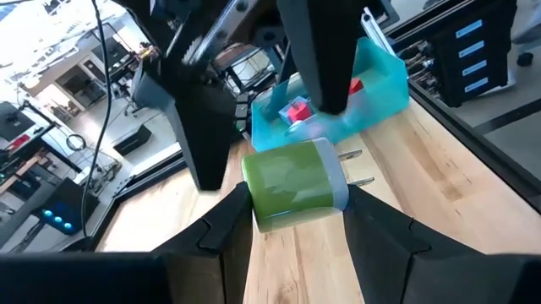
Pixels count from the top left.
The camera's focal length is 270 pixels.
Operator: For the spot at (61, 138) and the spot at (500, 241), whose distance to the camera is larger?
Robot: the spot at (61, 138)
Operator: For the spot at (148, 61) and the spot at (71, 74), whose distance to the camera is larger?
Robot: the spot at (71, 74)
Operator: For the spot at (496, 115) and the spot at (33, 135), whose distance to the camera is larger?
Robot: the spot at (33, 135)
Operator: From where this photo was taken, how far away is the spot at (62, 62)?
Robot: 12.4 ft
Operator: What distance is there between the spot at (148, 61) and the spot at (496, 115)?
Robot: 4.9 ft
